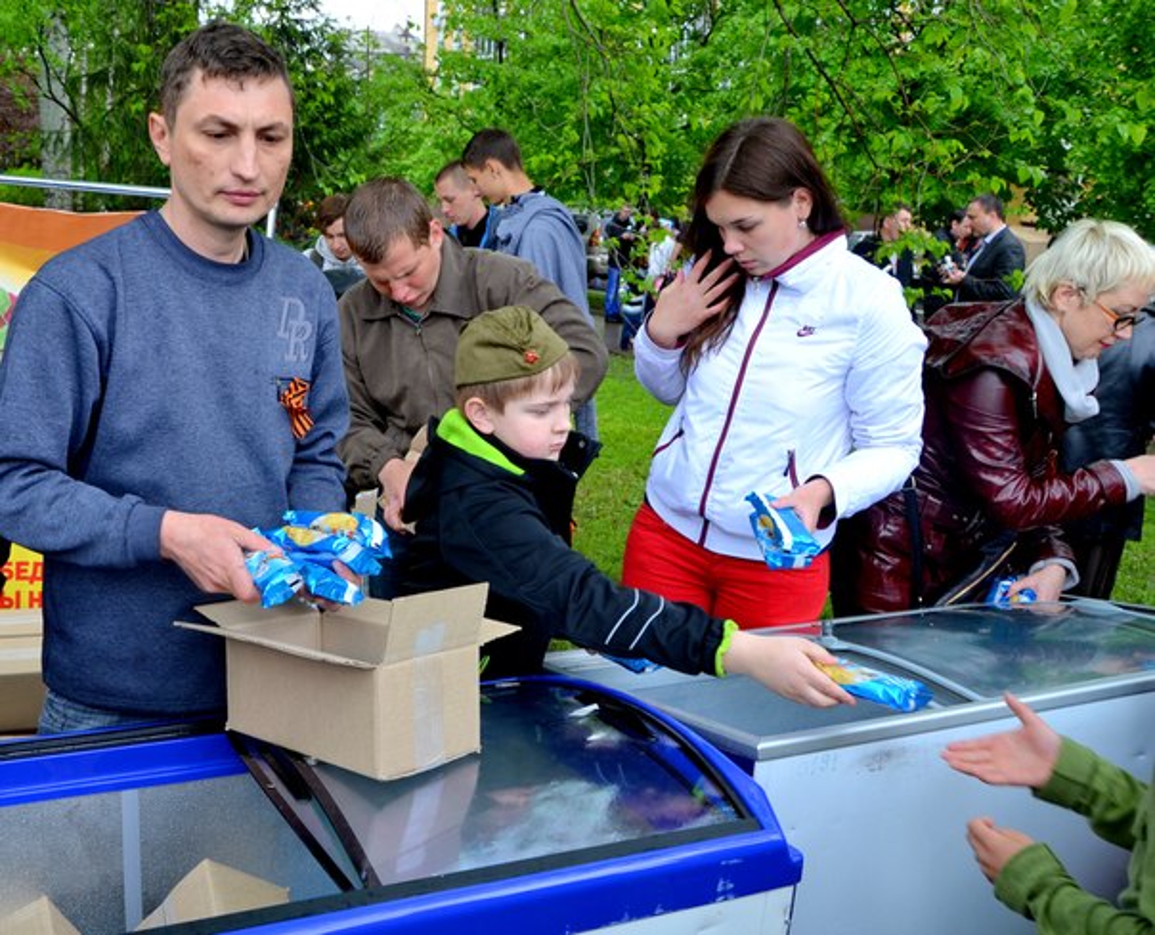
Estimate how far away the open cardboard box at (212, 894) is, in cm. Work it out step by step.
Endpoints: (136, 927), (289, 898)
Actual span ≈ 23.8 cm
Apparent span = √((289 - 136)² + (927 - 898)²) = 156 px
Focal length ≈ 1270 px
Depth = focal length × actual span / apparent span = 1270 × 23.8 / 156 = 193.8 cm
